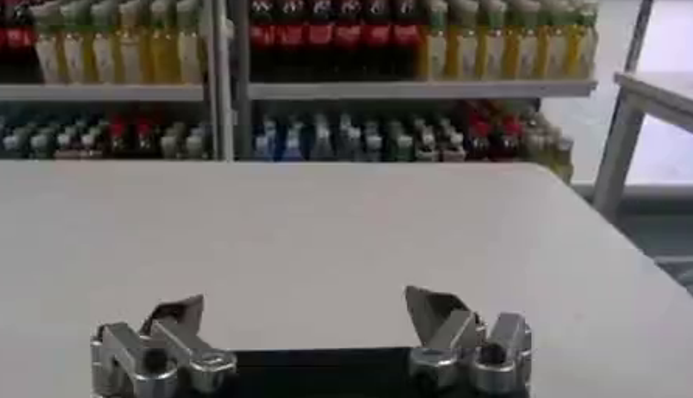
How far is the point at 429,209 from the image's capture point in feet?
1.806

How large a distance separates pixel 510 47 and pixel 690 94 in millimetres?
408

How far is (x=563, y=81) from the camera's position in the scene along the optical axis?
1.348 metres

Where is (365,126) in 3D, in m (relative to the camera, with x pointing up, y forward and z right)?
(0.206, 1.484, 0.052)

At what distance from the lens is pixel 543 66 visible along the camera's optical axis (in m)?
1.343

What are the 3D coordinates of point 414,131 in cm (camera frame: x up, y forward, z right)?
(18.9, 146.7, 18.5)

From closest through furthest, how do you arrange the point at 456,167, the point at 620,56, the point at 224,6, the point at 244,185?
the point at 244,185, the point at 456,167, the point at 224,6, the point at 620,56

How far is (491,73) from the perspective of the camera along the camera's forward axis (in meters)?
1.343

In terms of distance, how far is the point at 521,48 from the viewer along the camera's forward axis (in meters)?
1.315

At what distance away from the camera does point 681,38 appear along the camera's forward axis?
76.00 inches

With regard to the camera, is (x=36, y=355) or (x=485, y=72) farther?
(x=485, y=72)

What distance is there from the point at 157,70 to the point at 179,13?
15.4cm

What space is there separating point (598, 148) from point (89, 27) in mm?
1729

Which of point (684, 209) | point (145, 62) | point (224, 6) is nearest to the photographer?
point (224, 6)

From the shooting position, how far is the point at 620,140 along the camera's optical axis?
1.237 metres

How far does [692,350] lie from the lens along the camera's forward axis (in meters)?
0.372

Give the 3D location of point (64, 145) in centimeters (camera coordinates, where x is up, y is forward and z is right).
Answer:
(14.4, 131.5, -76.0)

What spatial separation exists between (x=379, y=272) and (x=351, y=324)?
7.4 cm

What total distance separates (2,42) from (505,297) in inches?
53.21

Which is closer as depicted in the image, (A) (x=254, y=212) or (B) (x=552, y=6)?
(A) (x=254, y=212)

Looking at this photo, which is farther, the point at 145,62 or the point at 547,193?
the point at 145,62

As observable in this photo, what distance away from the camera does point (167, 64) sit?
127.3 cm

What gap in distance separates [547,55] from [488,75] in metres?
0.148
